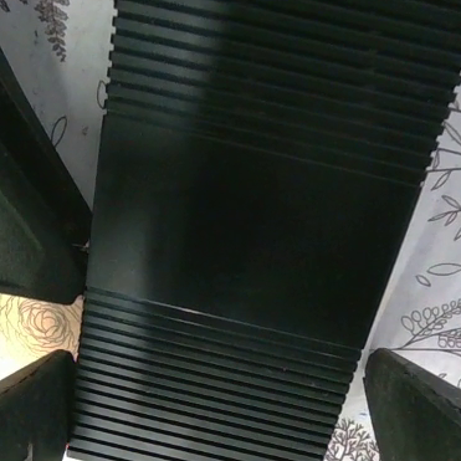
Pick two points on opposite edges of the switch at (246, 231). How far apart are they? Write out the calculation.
True size ≈ 6.4 cm
Edge pixels: (93, 213), (398, 250)
Size in the image = √((398 - 93)² + (250 - 213)²) = 307 px
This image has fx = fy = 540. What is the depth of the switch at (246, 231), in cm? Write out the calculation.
Distance = focal length × true size / size in the image = 540 × 6.4 / 307 = 11.3 cm
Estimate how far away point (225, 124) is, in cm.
10.4
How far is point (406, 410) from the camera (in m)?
0.116
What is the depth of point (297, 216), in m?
0.110
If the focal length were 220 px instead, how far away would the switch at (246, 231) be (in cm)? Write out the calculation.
Distance = focal length × true size / size in the image = 220 × 6.4 / 307 = 4.6 cm
